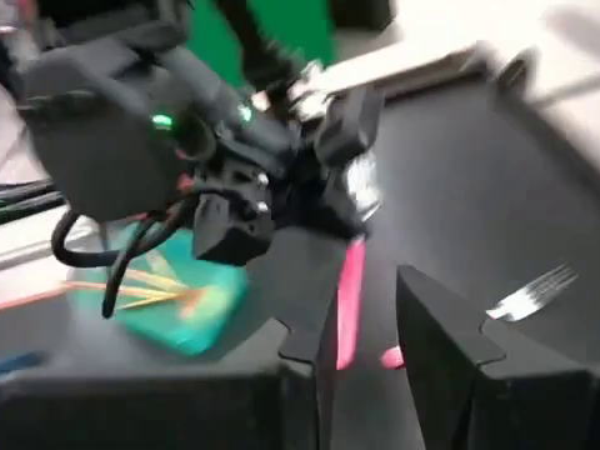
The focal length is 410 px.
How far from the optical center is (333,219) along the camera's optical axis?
1.000 ft

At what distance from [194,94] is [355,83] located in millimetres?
624

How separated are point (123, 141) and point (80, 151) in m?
0.020

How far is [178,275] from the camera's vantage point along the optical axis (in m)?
0.560

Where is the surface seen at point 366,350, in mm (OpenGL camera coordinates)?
(72, -133, -430)

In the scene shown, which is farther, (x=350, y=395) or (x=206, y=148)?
(x=350, y=395)

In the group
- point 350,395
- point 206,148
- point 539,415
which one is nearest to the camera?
point 539,415

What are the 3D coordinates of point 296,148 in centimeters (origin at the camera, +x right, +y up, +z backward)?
(-0.2, 5.4, -28.7)

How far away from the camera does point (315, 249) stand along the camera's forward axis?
54.6cm

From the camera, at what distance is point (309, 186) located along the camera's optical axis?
11.15 inches

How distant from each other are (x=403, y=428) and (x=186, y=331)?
245 mm

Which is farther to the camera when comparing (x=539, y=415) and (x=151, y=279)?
(x=151, y=279)

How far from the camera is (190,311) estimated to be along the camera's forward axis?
0.504m

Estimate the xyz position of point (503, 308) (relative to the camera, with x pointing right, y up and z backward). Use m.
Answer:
(0.215, -0.088, -0.417)

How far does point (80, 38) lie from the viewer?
0.739 feet

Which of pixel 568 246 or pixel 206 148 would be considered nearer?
pixel 206 148

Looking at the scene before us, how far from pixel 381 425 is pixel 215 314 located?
219 millimetres

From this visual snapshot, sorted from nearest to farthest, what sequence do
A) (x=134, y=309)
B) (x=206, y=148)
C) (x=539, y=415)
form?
(x=539, y=415), (x=206, y=148), (x=134, y=309)

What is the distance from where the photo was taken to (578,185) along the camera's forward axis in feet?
1.640

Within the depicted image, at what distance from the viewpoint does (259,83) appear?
1.994ft

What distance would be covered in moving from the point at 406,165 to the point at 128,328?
0.449 metres

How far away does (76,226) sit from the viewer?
71.6 cm

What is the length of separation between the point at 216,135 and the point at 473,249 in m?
0.355
